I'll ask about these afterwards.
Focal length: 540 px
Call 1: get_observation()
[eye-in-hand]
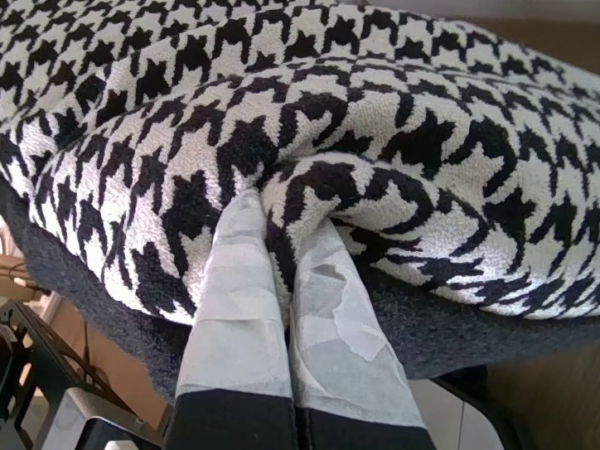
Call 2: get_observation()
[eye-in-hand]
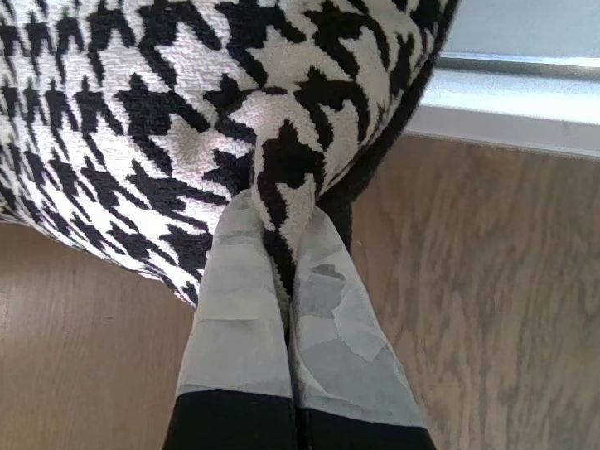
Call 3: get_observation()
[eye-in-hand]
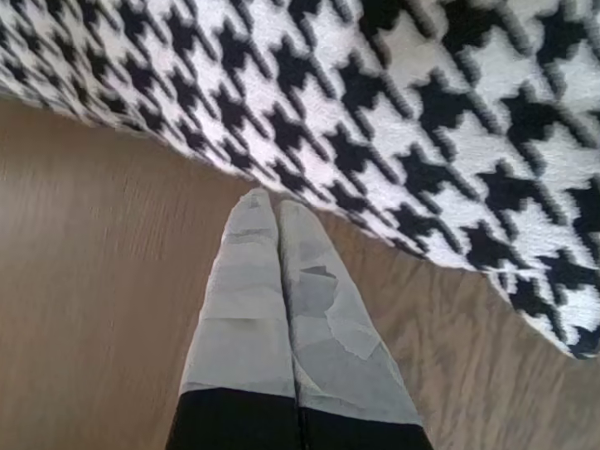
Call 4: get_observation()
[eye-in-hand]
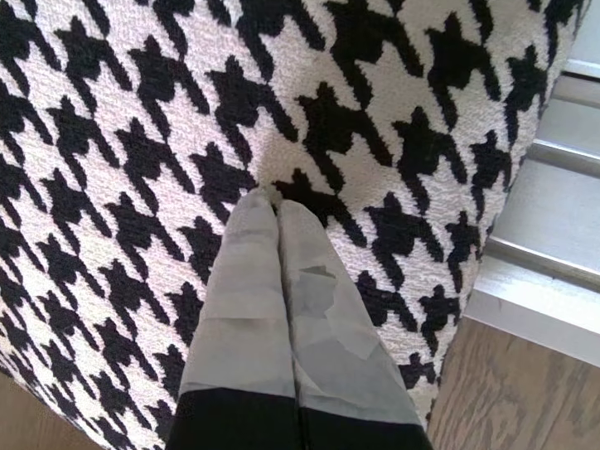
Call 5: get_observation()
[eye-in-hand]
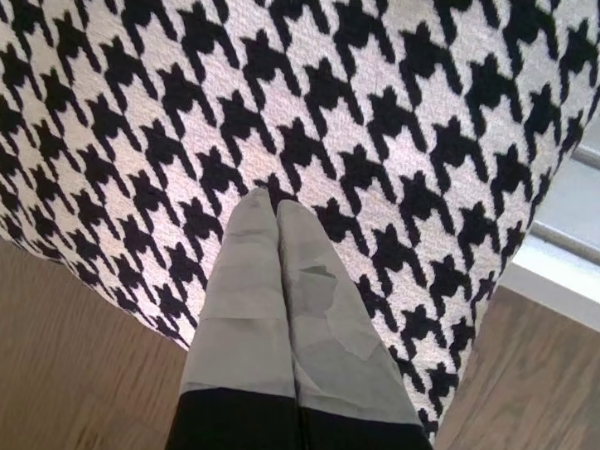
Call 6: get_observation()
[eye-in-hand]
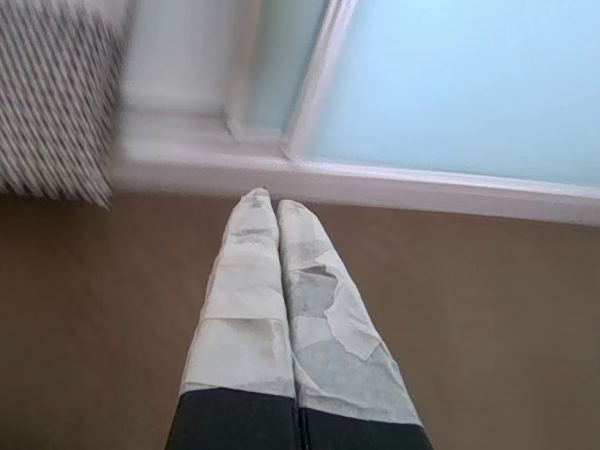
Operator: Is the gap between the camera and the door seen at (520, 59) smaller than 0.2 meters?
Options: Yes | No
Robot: No
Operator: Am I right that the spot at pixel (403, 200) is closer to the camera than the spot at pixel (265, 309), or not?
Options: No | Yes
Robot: No
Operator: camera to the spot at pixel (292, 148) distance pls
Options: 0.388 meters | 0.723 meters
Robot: 0.723 meters
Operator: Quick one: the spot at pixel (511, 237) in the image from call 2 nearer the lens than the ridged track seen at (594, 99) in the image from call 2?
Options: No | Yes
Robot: No
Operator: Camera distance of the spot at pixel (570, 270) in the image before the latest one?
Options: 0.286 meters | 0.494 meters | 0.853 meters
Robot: 0.286 meters
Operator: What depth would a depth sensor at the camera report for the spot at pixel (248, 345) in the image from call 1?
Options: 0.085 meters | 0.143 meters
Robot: 0.085 meters
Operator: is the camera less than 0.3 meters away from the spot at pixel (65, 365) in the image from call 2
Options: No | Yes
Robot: No
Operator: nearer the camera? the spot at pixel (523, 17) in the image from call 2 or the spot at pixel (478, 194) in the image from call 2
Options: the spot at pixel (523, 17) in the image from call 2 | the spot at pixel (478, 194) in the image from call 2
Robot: the spot at pixel (523, 17) in the image from call 2
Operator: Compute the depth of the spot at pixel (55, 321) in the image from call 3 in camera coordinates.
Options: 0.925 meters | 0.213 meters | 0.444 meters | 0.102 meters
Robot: 0.444 meters
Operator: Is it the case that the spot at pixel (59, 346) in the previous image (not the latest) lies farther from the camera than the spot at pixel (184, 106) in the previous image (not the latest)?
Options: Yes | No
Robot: Yes
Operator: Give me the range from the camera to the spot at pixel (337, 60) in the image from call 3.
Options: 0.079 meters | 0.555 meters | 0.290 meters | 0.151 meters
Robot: 0.151 meters
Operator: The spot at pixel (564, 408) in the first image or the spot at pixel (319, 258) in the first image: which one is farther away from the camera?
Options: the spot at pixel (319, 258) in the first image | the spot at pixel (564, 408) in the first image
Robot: the spot at pixel (564, 408) in the first image
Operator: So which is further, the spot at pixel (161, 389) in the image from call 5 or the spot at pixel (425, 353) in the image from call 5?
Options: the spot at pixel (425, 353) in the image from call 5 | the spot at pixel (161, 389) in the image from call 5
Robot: the spot at pixel (161, 389) in the image from call 5
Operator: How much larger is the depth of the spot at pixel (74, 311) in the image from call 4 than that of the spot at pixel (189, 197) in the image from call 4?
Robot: 0.021 meters.
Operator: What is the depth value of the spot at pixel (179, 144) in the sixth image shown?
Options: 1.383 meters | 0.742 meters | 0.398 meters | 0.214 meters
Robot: 0.742 meters
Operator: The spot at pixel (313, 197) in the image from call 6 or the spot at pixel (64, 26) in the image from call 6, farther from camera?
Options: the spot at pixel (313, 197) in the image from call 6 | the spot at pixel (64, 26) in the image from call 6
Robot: the spot at pixel (313, 197) in the image from call 6
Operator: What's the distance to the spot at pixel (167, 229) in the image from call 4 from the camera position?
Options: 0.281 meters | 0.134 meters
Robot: 0.134 meters
